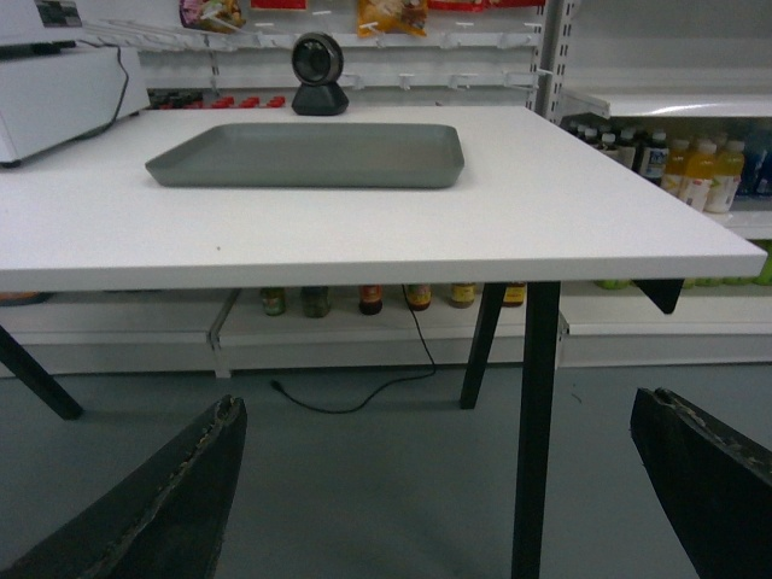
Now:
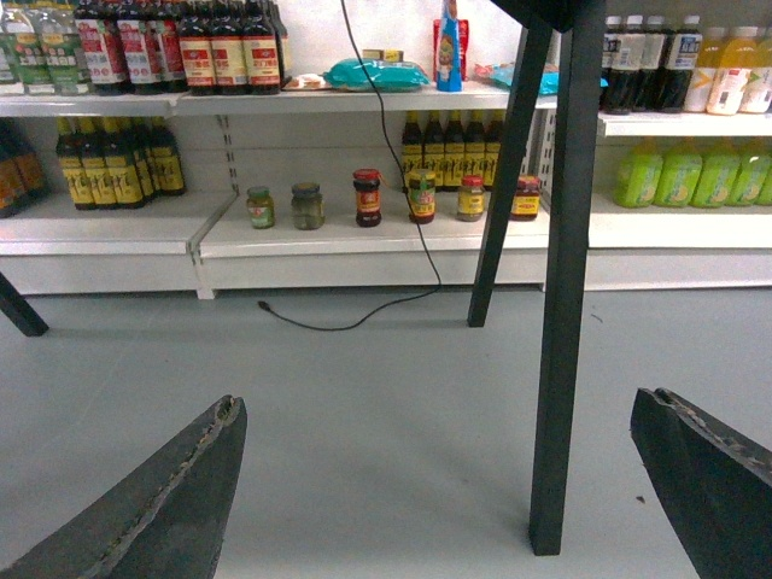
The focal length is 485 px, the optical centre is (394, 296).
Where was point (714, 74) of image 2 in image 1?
[680, 180]
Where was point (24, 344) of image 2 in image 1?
[62, 428]
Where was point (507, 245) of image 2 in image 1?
[495, 333]
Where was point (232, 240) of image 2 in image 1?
[247, 329]
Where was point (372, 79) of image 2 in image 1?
hidden
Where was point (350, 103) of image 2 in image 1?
hidden
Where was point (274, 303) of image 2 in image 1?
[285, 383]
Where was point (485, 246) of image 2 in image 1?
[474, 351]
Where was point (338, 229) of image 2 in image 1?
[343, 317]
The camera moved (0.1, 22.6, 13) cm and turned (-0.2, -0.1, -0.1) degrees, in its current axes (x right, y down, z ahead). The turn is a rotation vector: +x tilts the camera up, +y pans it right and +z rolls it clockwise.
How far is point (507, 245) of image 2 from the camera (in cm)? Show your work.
In image 1: (495, 333)
Lens distortion: small
Without the rotation = (495, 333) rotated by (0.2, 0.1, 0.1) degrees = (496, 331)
Parallax in y = 331 − 245 = 86 px
Pixels from centre = 331 − 296 = 35 px
Depth = (focal length × move down − pixels from centre × move ahead) ÷ parallax = (485 × 22.6 − 35 × 13) ÷ 86 = (10961 − 455) ÷ 86 = 10506 ÷ 86 = 122.2 cm
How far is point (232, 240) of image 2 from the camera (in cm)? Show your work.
In image 1: (247, 329)
Lens distortion: small
Without the rotation = (247, 329) rotated by (0.2, 0.1, 0.1) degrees = (248, 327)
Parallax in y = 327 − 240 = 87 px
Pixels from centre = 327 − 296 = 31 px
Depth = (focal length × move down − pixels from centre × move ahead) ÷ parallax = (485 × 22.6 − 31 × 13) ÷ 87 = (10961 − 403) ÷ 87 = 10558 ÷ 87 = 121.4 cm
